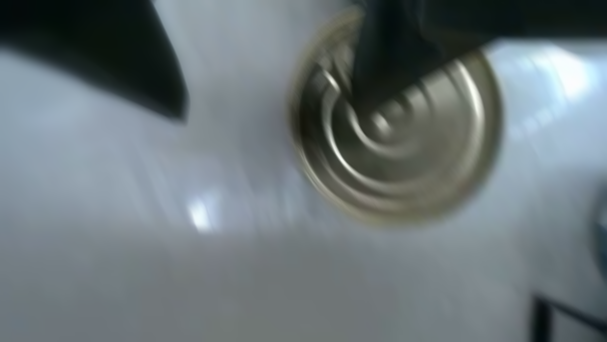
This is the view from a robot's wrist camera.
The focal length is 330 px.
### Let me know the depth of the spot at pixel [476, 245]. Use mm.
182 mm

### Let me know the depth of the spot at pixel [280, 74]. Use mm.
164 mm

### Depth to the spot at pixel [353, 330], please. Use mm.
173 mm

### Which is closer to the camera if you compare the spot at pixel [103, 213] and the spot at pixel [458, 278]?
The spot at pixel [103, 213]

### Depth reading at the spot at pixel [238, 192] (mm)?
162 mm

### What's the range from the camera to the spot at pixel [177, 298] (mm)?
159 mm

